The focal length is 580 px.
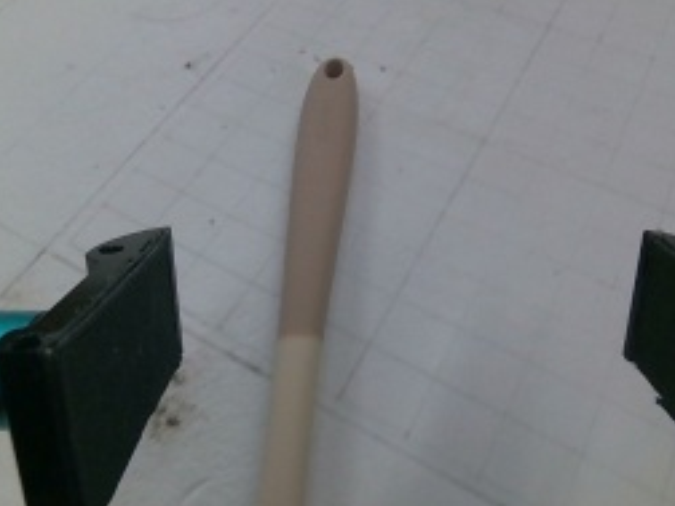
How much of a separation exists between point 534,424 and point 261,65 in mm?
186

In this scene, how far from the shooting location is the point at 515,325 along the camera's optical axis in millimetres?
193

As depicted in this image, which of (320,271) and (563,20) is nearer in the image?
(320,271)

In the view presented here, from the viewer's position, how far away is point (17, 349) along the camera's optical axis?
65mm

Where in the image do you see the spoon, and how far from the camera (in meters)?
(314, 234), 0.208 meters

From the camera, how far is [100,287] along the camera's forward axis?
0.259 ft

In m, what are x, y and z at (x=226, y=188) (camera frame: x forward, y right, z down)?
(0.228, -0.044, -0.025)

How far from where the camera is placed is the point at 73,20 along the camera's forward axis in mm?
283

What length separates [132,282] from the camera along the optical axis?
8.4 centimetres

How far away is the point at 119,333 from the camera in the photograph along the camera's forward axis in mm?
80

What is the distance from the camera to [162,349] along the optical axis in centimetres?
9.4

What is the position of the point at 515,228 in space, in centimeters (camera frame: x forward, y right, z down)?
(21.3, 6.6, -0.9)

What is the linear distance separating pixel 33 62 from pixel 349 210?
6.74 inches

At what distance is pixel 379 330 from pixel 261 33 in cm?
15.9

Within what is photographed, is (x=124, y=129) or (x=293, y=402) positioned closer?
(x=293, y=402)

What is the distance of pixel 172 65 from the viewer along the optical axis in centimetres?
26.4

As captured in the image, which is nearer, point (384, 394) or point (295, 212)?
point (384, 394)

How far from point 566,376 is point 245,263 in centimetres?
11.5
